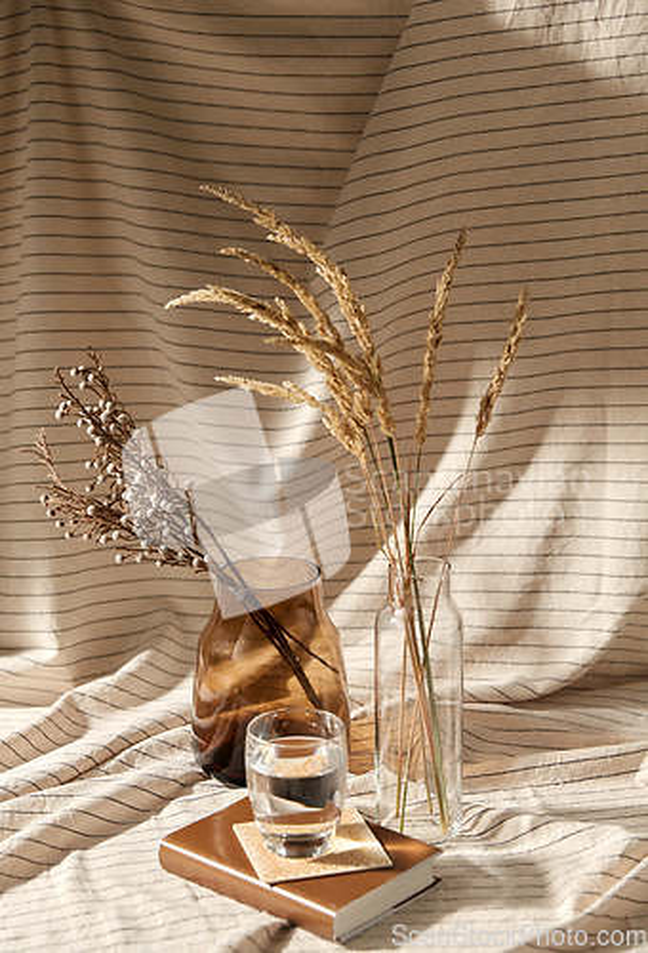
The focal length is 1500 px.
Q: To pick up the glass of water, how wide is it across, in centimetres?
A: 6.4
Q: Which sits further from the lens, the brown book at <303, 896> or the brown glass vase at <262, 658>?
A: brown glass vase
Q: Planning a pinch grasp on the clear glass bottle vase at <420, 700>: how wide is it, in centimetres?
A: 5.9
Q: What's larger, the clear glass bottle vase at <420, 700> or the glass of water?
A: clear glass bottle vase
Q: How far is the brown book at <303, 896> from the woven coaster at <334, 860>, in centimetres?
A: 4.0
